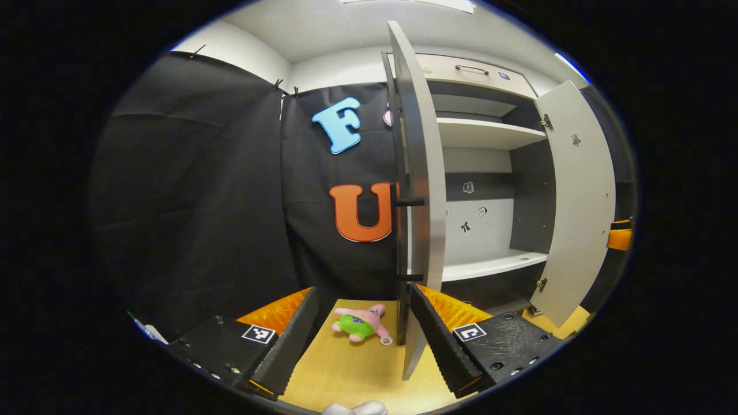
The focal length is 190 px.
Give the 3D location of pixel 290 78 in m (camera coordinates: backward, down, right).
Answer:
(-0.898, -1.053, -0.537)

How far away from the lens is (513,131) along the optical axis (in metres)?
0.346

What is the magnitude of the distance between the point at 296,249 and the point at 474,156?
3.091ft

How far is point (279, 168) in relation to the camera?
831 mm

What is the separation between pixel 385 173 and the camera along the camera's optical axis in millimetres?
857

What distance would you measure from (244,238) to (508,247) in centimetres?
110.9

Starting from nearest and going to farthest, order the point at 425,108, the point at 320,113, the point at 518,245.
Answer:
1. the point at 425,108
2. the point at 518,245
3. the point at 320,113

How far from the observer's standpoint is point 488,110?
19.77 inches

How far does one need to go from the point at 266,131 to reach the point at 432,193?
0.911 m

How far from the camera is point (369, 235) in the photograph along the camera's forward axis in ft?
2.883

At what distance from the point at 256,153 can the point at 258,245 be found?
0.468 meters

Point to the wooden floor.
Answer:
[357,374]

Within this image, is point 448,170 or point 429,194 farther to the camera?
point 448,170

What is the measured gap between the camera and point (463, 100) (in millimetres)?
451

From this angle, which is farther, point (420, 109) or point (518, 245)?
point (518, 245)

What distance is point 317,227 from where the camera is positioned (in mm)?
877

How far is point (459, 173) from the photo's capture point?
615 millimetres

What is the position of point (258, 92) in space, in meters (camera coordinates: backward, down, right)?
(-0.630, -0.680, -0.552)
